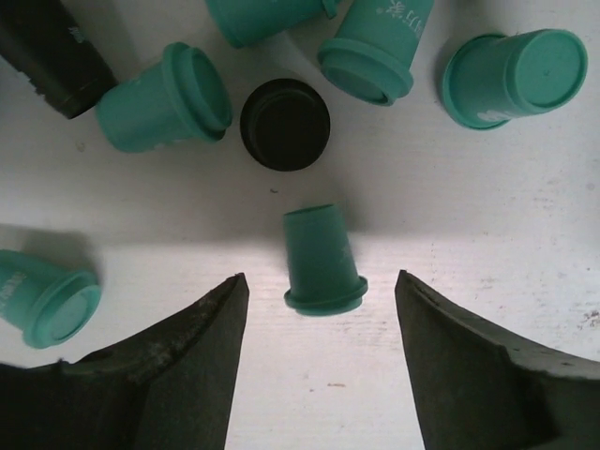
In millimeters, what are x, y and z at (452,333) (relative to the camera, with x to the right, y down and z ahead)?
(37, 26, 89)

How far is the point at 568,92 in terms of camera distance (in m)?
0.116

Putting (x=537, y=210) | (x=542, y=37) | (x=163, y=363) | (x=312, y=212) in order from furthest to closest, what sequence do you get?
(x=537, y=210) > (x=312, y=212) > (x=542, y=37) > (x=163, y=363)

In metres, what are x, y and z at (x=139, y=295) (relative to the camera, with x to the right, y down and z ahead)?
(-0.080, 0.034, 0.180)

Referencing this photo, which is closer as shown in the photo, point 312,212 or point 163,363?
point 163,363

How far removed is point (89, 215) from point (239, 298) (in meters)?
0.087

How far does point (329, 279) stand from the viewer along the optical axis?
0.145 meters

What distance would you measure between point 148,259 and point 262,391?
0.094 metres

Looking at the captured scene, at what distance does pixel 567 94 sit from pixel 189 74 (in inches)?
4.84

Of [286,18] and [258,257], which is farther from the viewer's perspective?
[258,257]

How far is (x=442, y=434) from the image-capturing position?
0.307 feet

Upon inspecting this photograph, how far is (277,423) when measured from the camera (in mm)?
206

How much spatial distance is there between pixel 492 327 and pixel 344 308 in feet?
0.212

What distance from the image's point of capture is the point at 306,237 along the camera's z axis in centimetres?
14.7

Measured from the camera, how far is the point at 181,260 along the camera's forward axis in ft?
0.572

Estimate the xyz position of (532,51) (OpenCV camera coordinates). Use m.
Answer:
(0.071, -0.054, 0.112)

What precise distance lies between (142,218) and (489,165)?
15.9 cm

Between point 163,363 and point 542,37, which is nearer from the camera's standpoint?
point 163,363

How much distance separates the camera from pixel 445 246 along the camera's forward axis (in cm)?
17.5

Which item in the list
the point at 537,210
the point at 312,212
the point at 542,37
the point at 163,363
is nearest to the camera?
the point at 163,363

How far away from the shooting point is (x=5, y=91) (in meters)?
0.150

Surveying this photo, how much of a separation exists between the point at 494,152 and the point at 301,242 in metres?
0.095

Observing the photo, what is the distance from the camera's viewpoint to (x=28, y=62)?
122 millimetres
